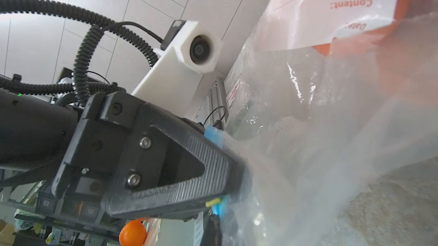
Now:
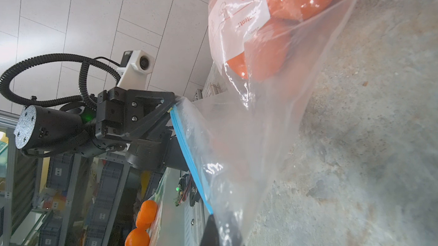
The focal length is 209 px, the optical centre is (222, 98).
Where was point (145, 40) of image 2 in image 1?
[164, 10]
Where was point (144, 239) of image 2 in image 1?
[141, 234]
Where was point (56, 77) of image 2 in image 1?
[57, 41]
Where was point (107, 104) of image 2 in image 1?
moved
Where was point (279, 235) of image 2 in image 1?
out of view
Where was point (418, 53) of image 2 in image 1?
out of view
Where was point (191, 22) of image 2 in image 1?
out of view
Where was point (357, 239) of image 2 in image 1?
out of view
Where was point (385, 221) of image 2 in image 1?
out of view
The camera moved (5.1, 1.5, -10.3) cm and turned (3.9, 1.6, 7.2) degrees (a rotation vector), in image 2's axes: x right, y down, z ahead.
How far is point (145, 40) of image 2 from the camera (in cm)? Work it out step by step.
Same point in image 1: (164, 10)
Lens distortion: small, but non-square pixels can throw off triangulation
Depth by eye ≈ 66.3 cm
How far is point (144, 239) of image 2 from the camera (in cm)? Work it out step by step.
Same point in image 1: (141, 234)
Lens distortion: small, but non-square pixels can throw off triangulation
Depth by eye ≈ 68.7 cm
